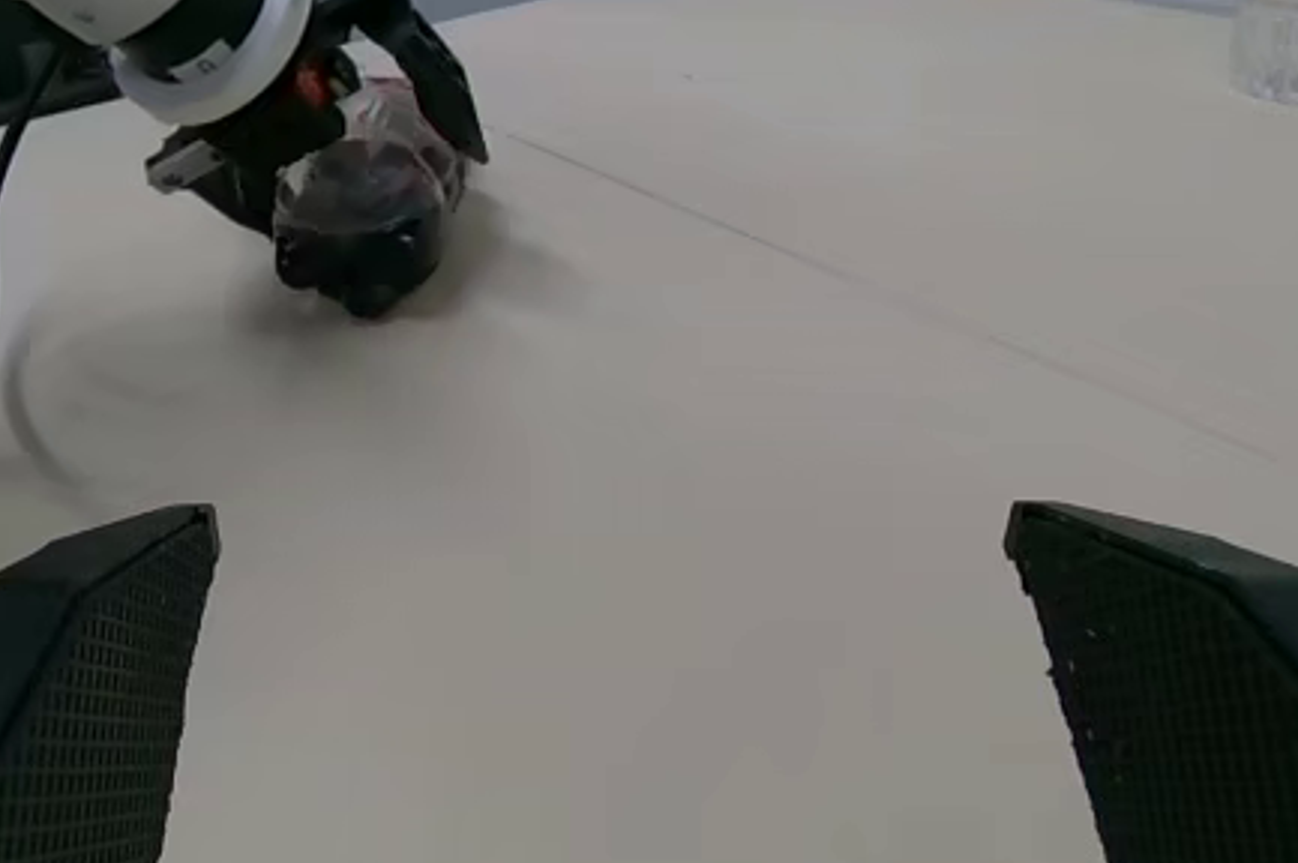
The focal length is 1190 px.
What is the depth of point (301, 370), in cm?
39.7
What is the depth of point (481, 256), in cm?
46.4
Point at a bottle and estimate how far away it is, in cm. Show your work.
Location: (361, 214)
Edges: (296, 290), (436, 134)
Size in the image = sqrt((436 - 296)^2 + (290 - 134)^2) = 210 px
Actual size ≈ 7.6 cm
Distance from the camera = focal length * actual size / size in the image = 1190 * 7.6 / 210 = 43.1 cm
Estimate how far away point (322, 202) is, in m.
0.41
